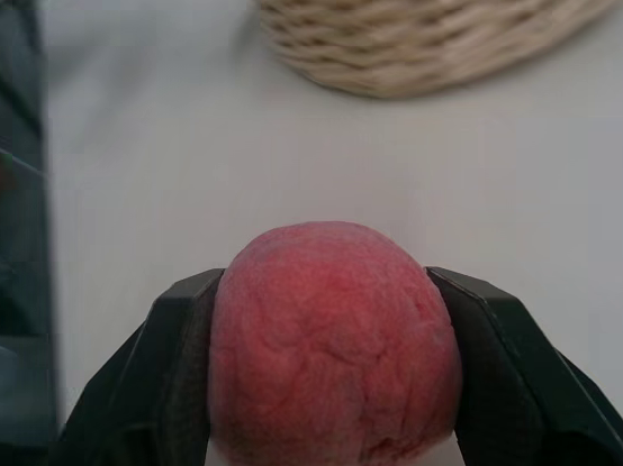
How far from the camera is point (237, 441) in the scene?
6.8 cm

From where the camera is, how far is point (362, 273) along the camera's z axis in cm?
7.4

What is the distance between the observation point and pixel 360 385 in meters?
0.07

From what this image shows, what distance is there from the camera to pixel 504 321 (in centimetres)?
6.8

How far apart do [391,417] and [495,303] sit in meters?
0.02

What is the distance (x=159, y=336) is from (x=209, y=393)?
0.01m

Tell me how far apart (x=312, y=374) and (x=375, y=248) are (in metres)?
0.03

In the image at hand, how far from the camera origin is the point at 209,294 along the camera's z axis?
0.261ft

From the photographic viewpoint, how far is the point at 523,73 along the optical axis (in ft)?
0.67

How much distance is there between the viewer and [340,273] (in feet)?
0.24

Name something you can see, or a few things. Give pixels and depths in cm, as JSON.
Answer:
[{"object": "pinkish-red peach", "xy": [333, 355], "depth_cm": 6.7}]

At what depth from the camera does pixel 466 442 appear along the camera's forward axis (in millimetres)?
75

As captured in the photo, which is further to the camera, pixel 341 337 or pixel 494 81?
pixel 494 81

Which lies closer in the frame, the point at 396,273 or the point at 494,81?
the point at 396,273

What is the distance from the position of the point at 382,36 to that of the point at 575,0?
0.249 ft

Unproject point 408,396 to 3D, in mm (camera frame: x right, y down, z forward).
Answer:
(15, 26, 69)

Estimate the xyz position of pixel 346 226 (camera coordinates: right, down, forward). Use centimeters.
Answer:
(0.7, -0.1, 8.6)
